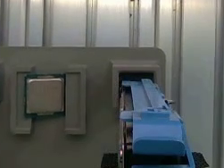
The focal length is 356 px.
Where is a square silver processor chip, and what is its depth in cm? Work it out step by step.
Pixel: (46, 95)
Opposite edges: (45, 76), (45, 114)
Size in the image = 114 - 76 = 38 px
True size ~ 3.3 cm
Depth = focal length * true size / size in the image = 356 * 3.3 / 38 = 30.9 cm
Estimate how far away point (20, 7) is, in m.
0.328
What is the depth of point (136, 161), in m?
0.123
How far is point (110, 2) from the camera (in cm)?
33.0
